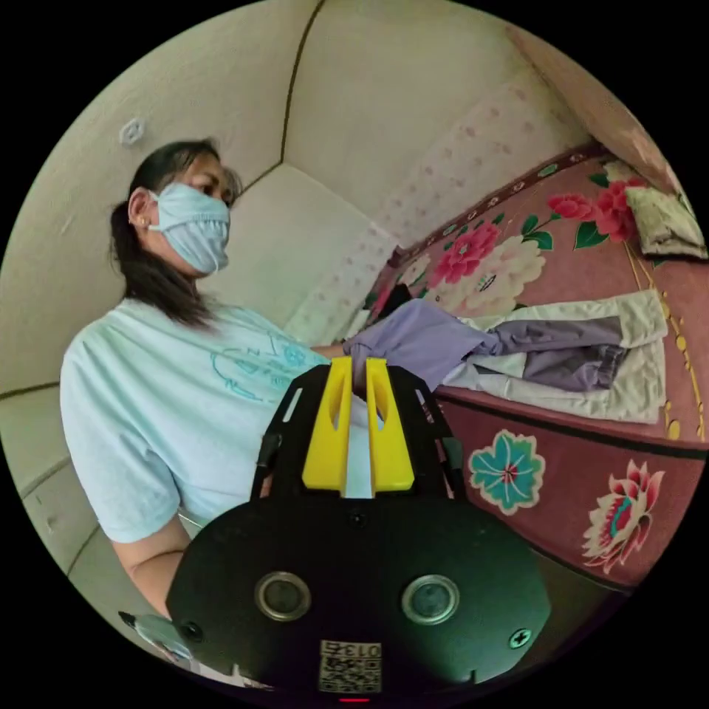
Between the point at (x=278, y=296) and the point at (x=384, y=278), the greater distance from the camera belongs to the point at (x=384, y=278).
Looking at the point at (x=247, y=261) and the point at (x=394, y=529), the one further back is the point at (x=247, y=261).
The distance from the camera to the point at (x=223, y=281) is 6 feet.
